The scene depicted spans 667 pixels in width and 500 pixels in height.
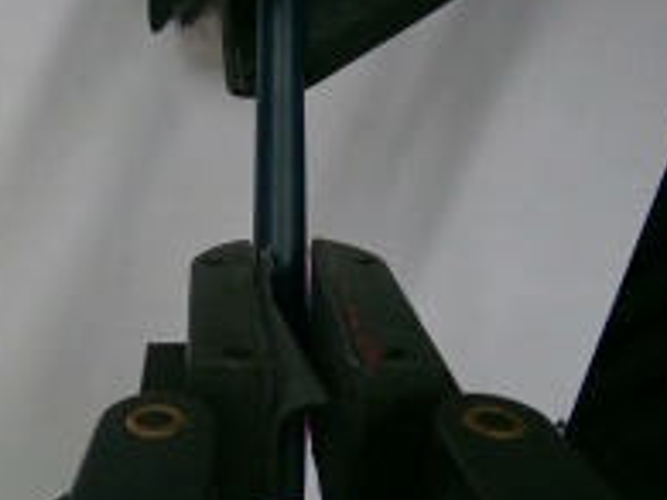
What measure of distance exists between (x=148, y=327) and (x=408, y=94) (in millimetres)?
88

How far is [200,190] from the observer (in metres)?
0.185

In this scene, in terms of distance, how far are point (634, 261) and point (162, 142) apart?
0.427 ft

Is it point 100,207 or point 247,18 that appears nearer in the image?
point 247,18

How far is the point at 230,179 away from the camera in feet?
0.611

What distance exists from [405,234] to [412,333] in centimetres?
11.2

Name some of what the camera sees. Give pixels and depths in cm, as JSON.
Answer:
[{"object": "pen", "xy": [278, 148], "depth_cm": 8.9}]

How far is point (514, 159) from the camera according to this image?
20.1 cm

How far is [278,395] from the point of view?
8.1 cm

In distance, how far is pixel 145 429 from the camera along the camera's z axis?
0.219 ft

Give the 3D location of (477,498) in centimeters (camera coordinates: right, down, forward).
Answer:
(1.1, 2.0, 6.3)

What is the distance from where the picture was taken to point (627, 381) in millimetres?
214

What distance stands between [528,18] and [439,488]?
0.159 m

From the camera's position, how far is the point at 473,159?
0.199 meters

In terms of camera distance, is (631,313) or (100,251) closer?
(100,251)

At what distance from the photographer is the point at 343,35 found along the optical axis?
0.116 meters

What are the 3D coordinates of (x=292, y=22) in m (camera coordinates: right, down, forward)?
(-0.006, -0.030, 0.100)

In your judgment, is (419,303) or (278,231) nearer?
(278,231)
